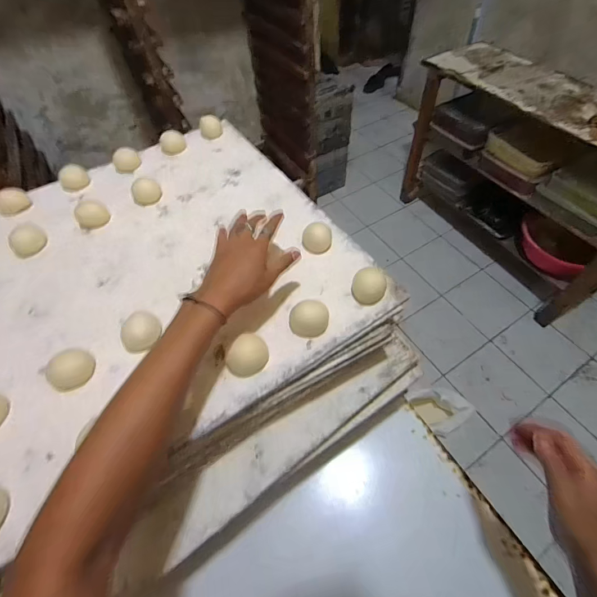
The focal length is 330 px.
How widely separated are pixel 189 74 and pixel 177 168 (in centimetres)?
146.2

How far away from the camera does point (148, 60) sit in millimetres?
1046

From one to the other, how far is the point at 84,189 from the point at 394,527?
2.673ft

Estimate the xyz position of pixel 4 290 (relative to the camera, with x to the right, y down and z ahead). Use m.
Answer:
(-0.424, -0.013, 0.489)

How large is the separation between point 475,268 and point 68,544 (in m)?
1.87

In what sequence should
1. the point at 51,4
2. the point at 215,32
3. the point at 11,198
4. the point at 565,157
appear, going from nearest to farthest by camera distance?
the point at 11,198 < the point at 565,157 < the point at 51,4 < the point at 215,32

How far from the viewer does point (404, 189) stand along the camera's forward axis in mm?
1982

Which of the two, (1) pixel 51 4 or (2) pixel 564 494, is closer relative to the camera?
(2) pixel 564 494

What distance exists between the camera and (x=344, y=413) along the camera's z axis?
19.02 inches

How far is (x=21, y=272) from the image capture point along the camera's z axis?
512 millimetres

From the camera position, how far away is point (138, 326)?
1.351 feet

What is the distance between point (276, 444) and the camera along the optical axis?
46.8 cm

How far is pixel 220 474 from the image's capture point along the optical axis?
0.45 metres

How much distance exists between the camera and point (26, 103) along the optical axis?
1.45 meters

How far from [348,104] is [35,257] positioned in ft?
5.46

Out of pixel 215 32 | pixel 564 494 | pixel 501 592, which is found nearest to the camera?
pixel 564 494

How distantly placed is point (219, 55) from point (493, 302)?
73.88 inches

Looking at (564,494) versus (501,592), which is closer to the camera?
(564,494)

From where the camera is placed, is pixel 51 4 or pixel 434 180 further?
pixel 434 180

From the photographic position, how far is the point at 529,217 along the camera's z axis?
1.38 metres

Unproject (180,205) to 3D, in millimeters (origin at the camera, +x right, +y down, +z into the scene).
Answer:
(-205, -164, 574)

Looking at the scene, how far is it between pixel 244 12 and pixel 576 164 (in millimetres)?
1598

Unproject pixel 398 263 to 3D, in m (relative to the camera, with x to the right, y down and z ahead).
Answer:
(0.566, -0.200, 1.852)
